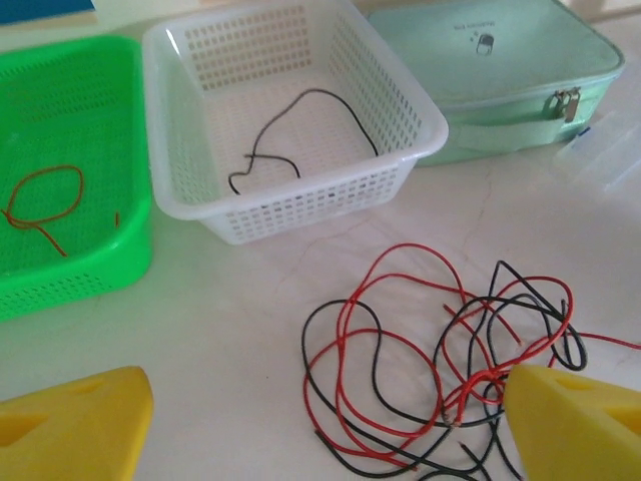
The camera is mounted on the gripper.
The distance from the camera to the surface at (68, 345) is fourteen inches.
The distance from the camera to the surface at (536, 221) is sixteen inches.
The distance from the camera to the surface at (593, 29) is eighteen inches.
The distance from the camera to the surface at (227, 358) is fourteen inches.
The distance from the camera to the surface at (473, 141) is seventeen inches.
